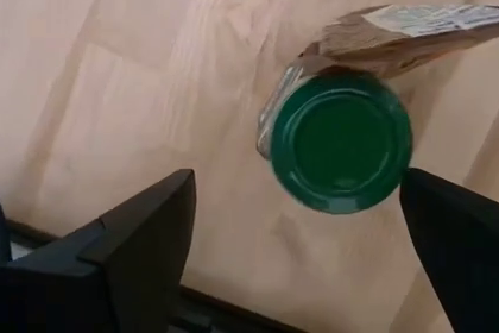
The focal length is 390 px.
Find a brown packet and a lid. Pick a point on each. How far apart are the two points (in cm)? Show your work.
Brown packet: pixel (383, 39), depth ≈ 11.6 cm
Lid: pixel (341, 137), depth ≈ 11.2 cm
Difference in the image plane ≈ 3.2 cm
Depth difference = 11.6 - 11.2 = 0.4 cm
Straight-line distance = sqrt(difference in the image plane^2 + depth difference^2) = sqrt(3.2^2 + 0.4^2) = 3.2 cm
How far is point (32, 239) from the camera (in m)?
0.218
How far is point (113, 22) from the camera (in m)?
0.212
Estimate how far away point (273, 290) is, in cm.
23.5
